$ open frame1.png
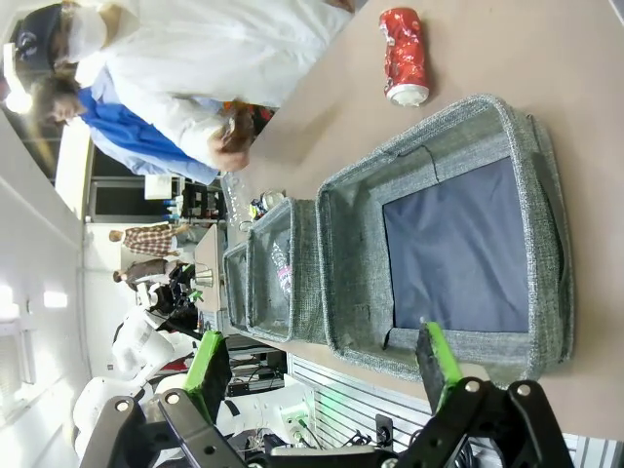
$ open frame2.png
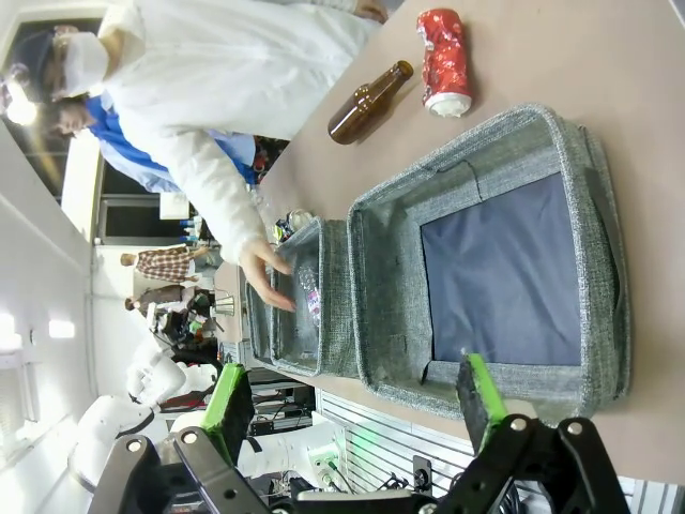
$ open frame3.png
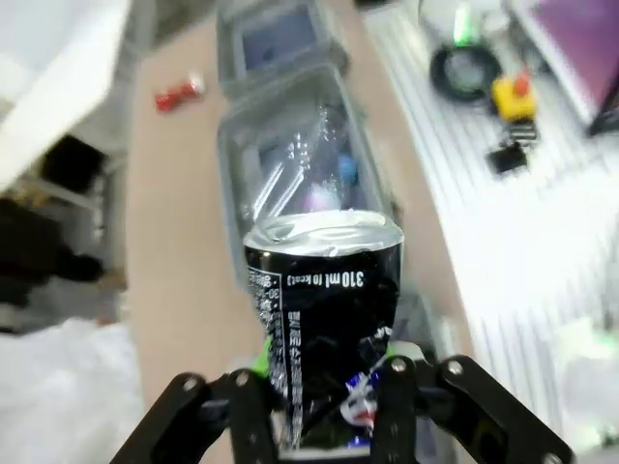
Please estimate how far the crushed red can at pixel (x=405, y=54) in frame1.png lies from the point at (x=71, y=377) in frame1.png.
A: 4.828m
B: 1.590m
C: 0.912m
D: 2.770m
A
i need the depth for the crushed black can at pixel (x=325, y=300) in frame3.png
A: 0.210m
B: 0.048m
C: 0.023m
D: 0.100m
D
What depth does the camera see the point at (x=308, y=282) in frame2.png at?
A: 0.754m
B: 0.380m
A
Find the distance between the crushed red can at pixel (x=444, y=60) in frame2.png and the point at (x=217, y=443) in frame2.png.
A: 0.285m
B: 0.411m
B
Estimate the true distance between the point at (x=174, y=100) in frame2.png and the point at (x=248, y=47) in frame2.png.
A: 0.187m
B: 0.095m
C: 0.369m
A
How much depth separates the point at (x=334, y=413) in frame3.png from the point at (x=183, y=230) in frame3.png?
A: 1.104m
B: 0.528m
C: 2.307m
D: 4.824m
B
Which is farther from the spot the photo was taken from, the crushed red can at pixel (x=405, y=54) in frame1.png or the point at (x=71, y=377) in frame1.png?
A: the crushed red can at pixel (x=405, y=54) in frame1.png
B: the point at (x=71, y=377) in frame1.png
B
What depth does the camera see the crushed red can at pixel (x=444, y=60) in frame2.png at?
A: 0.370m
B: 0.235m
A
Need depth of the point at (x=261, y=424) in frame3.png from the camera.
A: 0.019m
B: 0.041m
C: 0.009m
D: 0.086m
D
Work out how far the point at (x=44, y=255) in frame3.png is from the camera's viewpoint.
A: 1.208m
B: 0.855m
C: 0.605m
A
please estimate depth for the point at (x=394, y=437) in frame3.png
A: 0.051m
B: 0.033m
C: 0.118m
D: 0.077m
D
